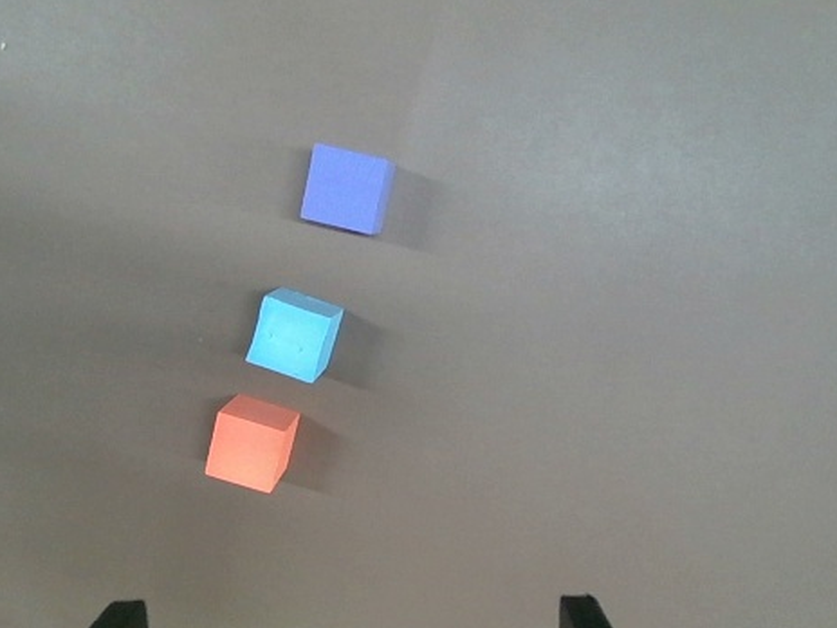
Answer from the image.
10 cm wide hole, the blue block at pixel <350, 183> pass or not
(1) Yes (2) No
(1) Yes
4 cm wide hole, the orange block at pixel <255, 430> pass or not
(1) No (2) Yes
(1) No
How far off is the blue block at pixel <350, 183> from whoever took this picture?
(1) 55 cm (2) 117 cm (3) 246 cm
(1) 55 cm
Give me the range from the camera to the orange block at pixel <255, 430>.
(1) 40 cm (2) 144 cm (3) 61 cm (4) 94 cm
(3) 61 cm
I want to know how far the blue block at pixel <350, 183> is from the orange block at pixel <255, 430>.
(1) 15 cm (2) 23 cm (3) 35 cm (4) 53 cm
(2) 23 cm
